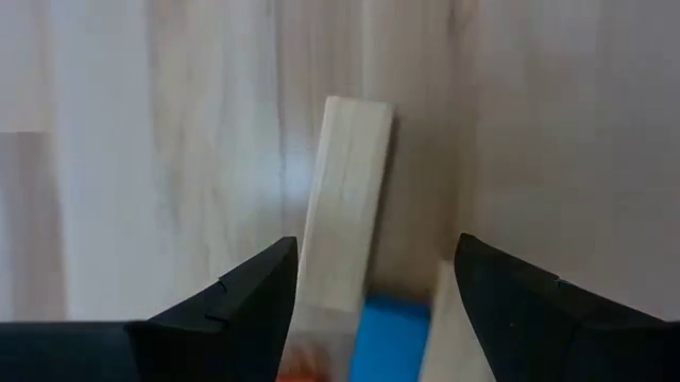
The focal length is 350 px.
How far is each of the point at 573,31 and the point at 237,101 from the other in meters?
0.137

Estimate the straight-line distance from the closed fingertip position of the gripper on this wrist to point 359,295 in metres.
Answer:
0.032

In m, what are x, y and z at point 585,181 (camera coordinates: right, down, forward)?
(0.096, -0.005, 0.134)

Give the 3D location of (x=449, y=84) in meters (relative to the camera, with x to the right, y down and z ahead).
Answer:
(0.043, -0.044, 0.137)

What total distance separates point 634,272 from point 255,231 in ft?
0.506

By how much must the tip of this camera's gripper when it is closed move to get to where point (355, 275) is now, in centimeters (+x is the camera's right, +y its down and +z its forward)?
(-0.5, 1.2, 2.4)

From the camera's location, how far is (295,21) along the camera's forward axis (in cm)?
14.1

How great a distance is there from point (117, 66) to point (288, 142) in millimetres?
83

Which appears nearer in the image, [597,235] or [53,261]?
[597,235]

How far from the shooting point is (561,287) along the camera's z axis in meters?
0.070

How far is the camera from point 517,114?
0.444 ft

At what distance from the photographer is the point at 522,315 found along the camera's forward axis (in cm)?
7.1

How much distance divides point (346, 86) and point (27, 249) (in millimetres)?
164

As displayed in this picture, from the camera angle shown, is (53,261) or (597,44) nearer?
(597,44)

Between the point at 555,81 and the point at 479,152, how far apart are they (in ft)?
0.130

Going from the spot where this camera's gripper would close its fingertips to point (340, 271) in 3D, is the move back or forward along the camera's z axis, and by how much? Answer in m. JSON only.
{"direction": "forward", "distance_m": 0.026}

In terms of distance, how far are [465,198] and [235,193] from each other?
9.6cm

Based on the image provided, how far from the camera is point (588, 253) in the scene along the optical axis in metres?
0.136

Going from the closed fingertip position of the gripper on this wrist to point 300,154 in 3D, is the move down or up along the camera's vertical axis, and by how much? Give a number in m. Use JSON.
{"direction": "up", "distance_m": 0.036}

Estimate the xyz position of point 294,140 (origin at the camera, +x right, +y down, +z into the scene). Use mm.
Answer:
(-20, -23, 144)

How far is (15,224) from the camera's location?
15.7 cm

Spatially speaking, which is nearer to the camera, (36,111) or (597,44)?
(597,44)

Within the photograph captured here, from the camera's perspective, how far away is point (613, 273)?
0.135 m

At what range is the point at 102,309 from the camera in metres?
0.155

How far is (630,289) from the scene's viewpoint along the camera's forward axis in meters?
0.135
